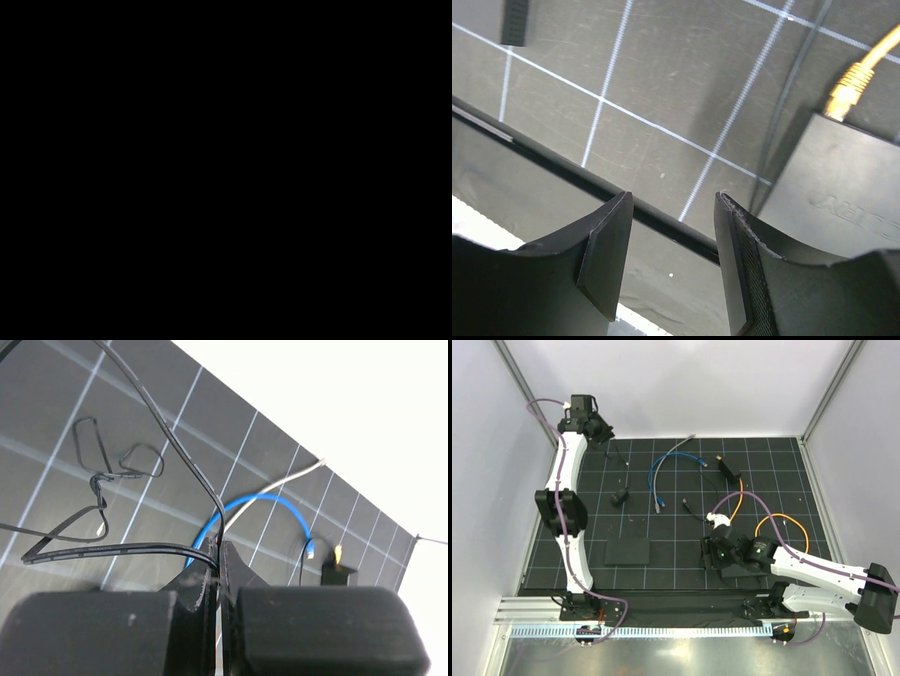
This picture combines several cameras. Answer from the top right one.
the switch port at 838,123 distance from fingertips (centimetres) = 11
